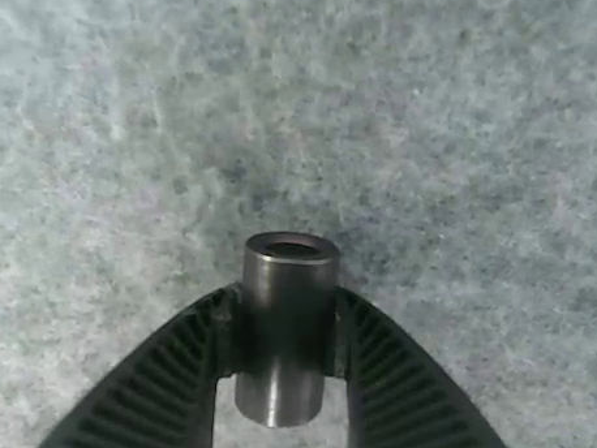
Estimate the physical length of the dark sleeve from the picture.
About 3.8 cm.
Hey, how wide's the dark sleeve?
About 1.8 cm.
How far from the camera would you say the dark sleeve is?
About 10.7 cm.
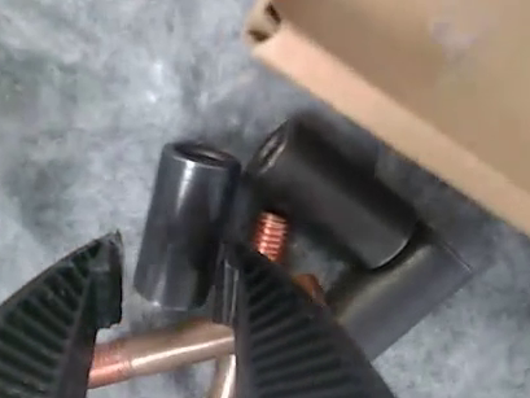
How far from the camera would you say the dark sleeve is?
About 12.4 cm.
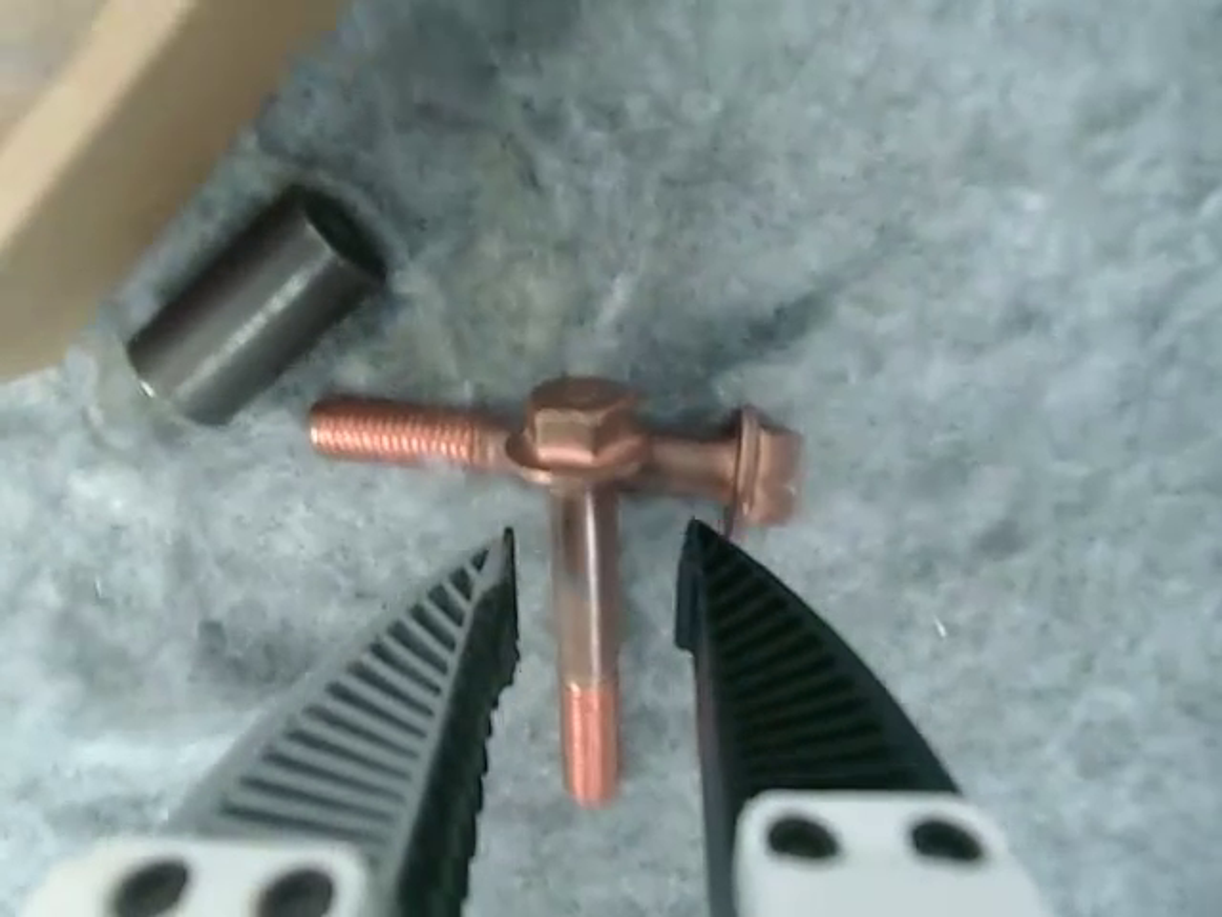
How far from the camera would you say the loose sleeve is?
About 11.9 cm.
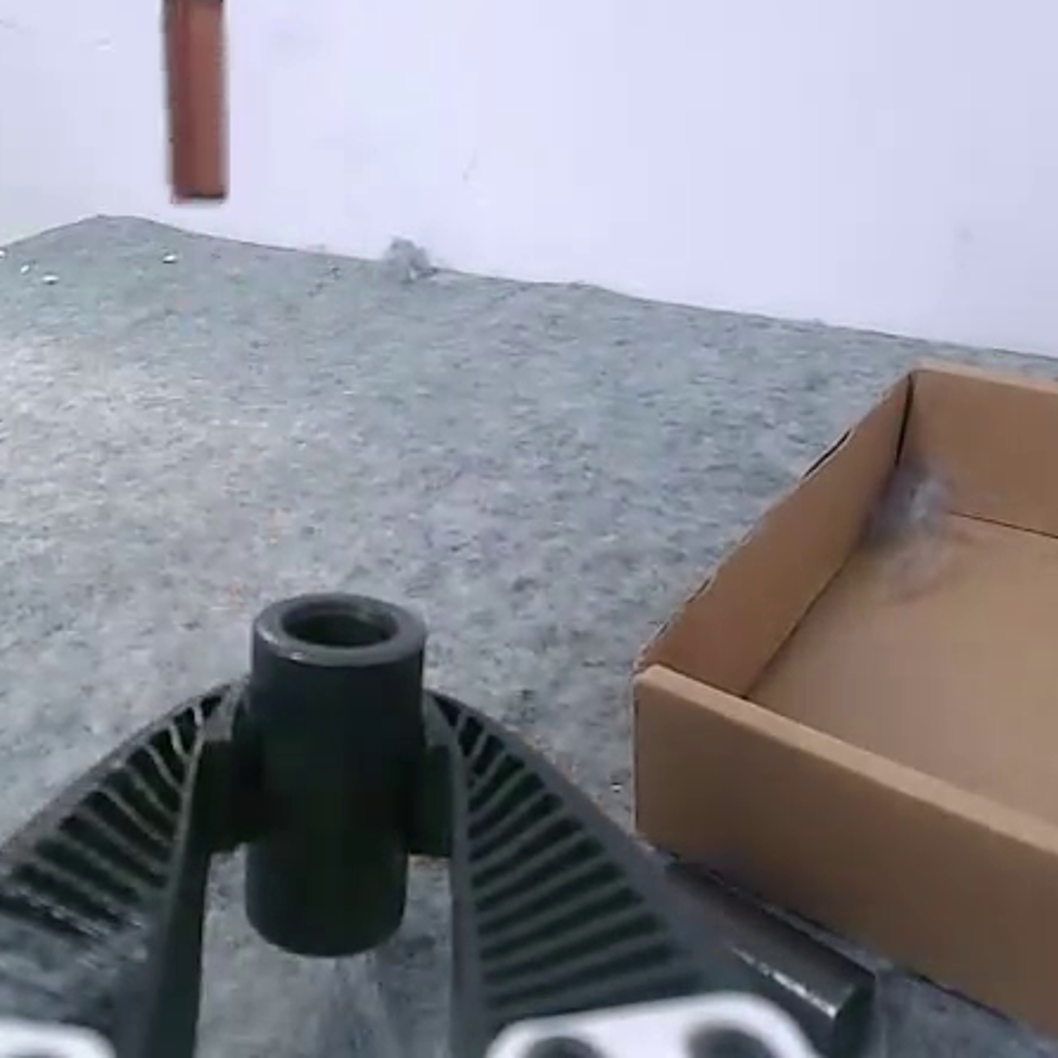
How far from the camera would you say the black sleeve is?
About 11.1 cm.
